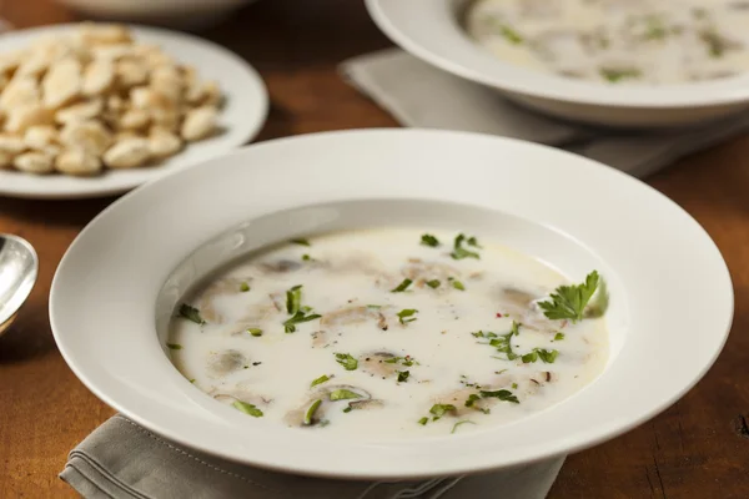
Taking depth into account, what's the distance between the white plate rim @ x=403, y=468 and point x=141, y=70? 0.362 m
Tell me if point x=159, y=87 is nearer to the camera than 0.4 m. no
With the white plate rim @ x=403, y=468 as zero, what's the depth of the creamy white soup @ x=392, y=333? 0.103 m
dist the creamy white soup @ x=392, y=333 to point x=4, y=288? 0.168 m
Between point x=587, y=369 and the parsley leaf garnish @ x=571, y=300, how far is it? 0.041 m
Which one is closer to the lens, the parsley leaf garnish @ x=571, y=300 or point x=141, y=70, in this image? the parsley leaf garnish @ x=571, y=300
